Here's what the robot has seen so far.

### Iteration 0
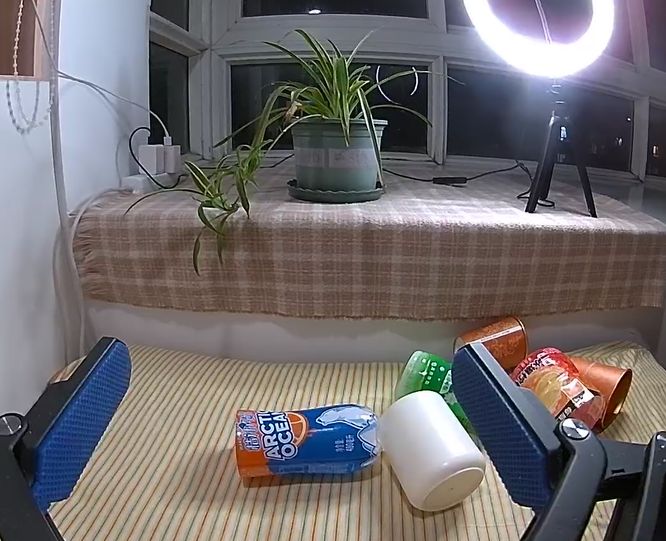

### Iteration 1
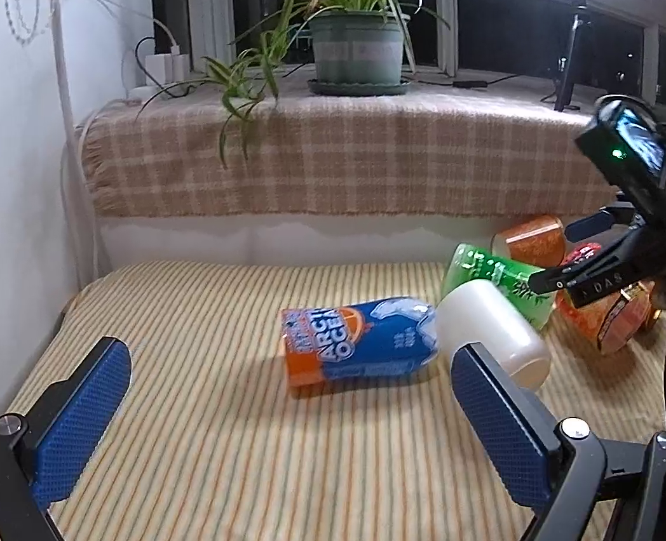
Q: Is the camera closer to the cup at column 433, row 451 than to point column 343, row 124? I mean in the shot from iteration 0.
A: yes
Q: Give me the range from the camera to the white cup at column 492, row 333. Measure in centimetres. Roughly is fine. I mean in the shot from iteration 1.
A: 28 centimetres
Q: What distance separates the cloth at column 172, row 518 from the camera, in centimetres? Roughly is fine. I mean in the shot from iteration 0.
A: 27 centimetres
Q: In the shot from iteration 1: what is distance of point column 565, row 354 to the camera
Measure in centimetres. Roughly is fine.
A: 34 centimetres
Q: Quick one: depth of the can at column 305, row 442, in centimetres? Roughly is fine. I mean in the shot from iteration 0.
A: 31 centimetres
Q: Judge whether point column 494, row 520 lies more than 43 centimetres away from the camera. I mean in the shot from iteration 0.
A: no
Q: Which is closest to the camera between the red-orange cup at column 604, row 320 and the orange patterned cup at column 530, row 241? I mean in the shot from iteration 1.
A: the red-orange cup
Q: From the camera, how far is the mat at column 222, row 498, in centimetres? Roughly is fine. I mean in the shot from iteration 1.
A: 23 centimetres
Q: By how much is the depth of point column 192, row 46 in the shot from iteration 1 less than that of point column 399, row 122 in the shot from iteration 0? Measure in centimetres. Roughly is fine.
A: 23 centimetres
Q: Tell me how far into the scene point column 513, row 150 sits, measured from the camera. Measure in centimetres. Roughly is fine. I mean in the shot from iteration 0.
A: 117 centimetres
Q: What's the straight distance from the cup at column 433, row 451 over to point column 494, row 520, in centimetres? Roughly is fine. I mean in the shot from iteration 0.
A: 10 centimetres
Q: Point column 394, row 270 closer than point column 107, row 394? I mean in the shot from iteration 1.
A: no
